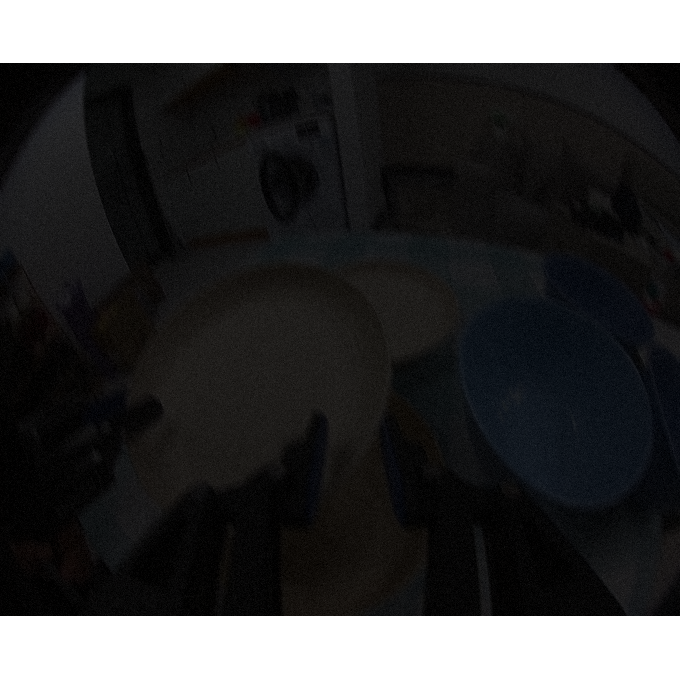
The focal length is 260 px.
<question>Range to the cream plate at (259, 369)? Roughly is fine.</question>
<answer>Approx. 17 centimeters.</answer>
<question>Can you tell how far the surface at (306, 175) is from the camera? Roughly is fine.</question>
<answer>Approx. 127 centimeters.</answer>
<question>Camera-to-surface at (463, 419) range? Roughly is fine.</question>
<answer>Approx. 21 centimeters.</answer>
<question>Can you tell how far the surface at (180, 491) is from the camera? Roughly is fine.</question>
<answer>Approx. 12 centimeters.</answer>
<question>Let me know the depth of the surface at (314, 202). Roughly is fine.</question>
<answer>Approx. 141 centimeters.</answer>
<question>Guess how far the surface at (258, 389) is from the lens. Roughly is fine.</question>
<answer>Approx. 16 centimeters.</answer>
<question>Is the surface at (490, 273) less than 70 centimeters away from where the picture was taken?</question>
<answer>Yes.</answer>
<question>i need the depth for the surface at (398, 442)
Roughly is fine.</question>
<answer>Approx. 10 centimeters.</answer>
